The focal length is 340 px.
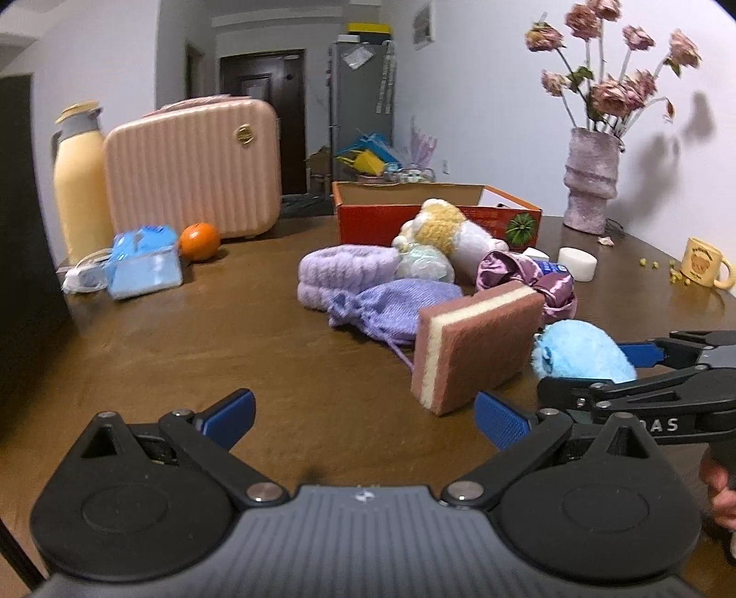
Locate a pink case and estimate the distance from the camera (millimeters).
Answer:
(193,170), 460 millimeters

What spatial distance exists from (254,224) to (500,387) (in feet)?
1.464

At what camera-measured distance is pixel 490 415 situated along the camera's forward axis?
0.405 feet

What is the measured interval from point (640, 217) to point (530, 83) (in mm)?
716

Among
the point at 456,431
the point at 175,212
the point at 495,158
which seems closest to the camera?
the point at 456,431

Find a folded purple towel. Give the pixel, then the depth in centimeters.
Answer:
[345,272], 31.1 centimeters

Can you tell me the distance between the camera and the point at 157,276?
1.231 feet

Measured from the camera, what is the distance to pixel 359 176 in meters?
2.720

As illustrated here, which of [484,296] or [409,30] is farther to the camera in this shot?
[409,30]

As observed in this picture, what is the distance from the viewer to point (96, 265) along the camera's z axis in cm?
37.7

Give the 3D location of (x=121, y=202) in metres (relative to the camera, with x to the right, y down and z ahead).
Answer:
(-0.404, -0.173, 0.444)

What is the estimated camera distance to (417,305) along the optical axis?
288mm

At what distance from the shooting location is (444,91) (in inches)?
67.90

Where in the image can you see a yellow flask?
(81, 184)

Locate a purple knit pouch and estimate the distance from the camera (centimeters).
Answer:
[396,313], 29.5 centimeters

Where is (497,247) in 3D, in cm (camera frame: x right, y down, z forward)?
(14.6, -6.7, 36.0)

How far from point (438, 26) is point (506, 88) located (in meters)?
0.922

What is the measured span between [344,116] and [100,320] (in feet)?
9.521

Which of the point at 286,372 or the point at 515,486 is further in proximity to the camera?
the point at 286,372

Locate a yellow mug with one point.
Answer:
(704, 269)

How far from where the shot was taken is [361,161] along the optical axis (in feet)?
8.392

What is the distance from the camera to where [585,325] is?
196 mm

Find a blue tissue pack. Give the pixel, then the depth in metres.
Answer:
(145,262), 0.360 metres
